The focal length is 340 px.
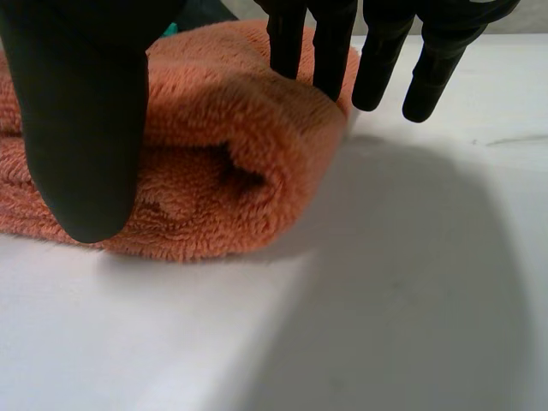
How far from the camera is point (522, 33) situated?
523 mm

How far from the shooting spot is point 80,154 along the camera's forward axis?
0.240ft

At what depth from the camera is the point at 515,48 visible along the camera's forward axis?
1.305ft

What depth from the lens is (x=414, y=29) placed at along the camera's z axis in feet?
1.956

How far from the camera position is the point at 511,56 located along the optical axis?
34.6cm

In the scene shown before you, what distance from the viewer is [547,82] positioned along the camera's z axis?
0.824 feet

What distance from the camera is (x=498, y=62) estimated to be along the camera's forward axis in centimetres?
32.7
